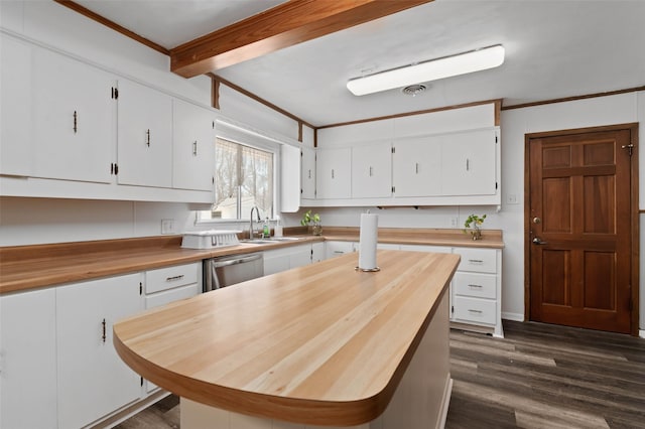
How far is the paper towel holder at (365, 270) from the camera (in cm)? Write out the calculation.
Edges: (354, 269), (380, 270)
True size ≈ 12.7 cm
Size in pixels = √((380 − 354)² + (270 − 269)²) = 26 px
Focal length ≈ 320 px
Distance = focal length × true size ÷ size in pixels = 320 × 12.7 ÷ 26 = 156.3 cm
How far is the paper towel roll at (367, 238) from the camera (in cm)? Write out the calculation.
Edges: (368, 213), (367, 271)
True size ≈ 28.5 cm
Size in pixels = √((368 − 367)² + (271 − 213)²) = 58 px
Distance = focal length × true size ÷ size in pixels = 320 × 28.5 ÷ 58 = 157.2 cm
